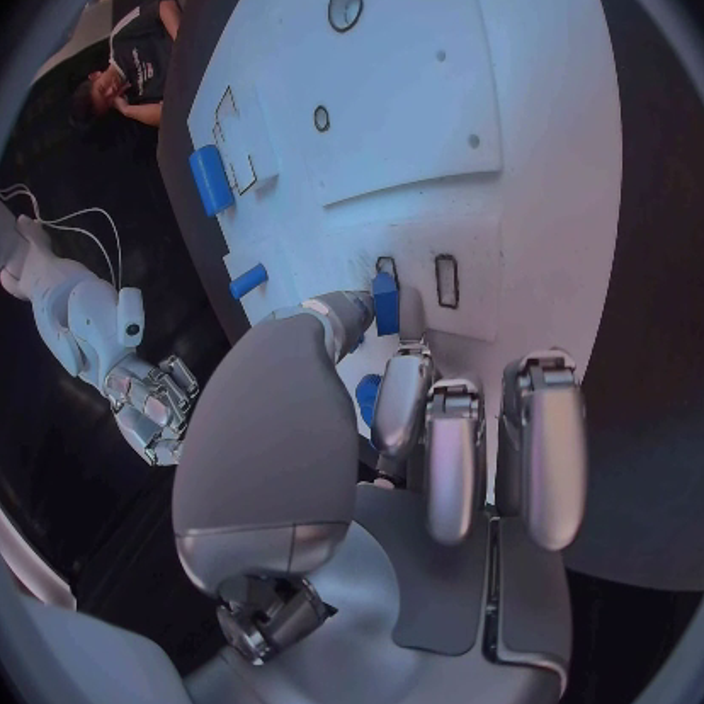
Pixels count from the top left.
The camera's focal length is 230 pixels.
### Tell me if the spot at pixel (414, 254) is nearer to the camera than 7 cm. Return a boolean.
False

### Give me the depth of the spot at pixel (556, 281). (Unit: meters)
Approx. 0.08 m

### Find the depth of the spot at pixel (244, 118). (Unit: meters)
Approx. 0.13 m

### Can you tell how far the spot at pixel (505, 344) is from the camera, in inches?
Approx. 4 in

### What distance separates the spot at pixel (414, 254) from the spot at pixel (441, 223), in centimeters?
Approx. 2 cm

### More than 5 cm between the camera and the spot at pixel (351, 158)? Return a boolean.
True

